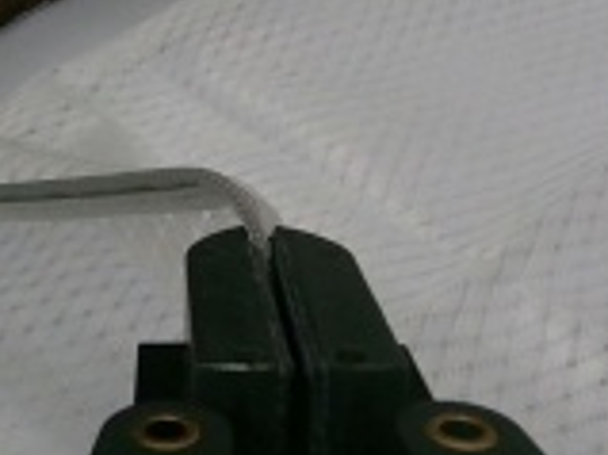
> Need to know the nearer one: the surface at [422, 36] or the surface at [51, 330].
Pretty sure it's the surface at [51, 330].
> Compute the depth of the surface at [235, 334] in camera coordinates. Give it in cm.
Around 8 centimeters.
> In three-dimensional space, how far apart are the surface at [422, 265] and the surface at [51, 330]? Give it in cm.
It comes to 8 centimeters.
> Depth-wise, how much farther is the surface at [483, 59] than the surface at [422, 265]? Give it in cm.
The surface at [483, 59] sits 5 centimeters further back.
> Which is closest to the camera between the surface at [158, 170] and the surface at [319, 13]?
It looks like the surface at [158, 170] is nearer.
> Estimate how far the surface at [158, 170] lies from the surface at [319, 13] in the physical scene. Give it in cm.
~8 centimeters
